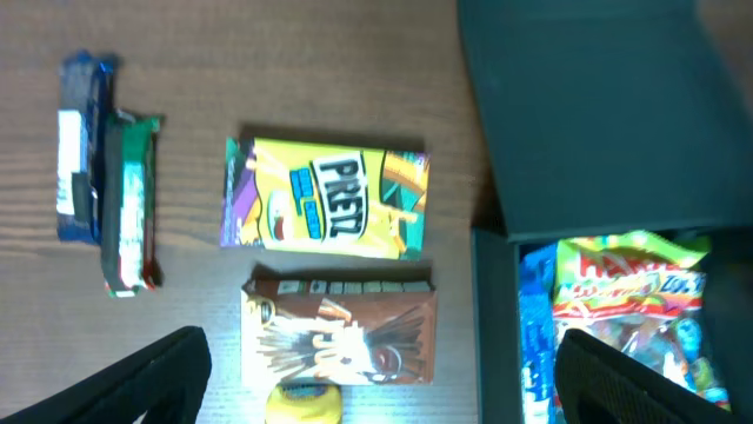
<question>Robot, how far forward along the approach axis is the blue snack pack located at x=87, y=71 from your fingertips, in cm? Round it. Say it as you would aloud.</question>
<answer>Twenty-two centimetres.</answer>
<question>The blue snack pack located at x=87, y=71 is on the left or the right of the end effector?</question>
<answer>Left.</answer>
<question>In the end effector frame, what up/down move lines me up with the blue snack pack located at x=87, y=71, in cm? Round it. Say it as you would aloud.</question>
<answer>Four centimetres up.</answer>
